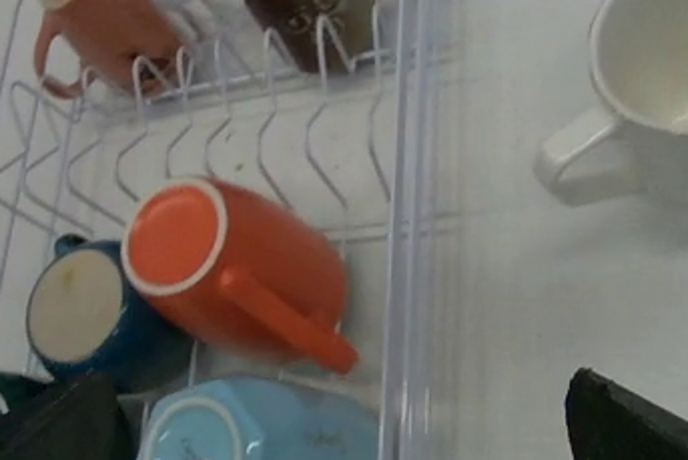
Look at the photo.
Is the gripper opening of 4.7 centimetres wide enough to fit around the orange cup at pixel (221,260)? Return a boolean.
False
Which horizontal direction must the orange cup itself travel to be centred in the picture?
Right
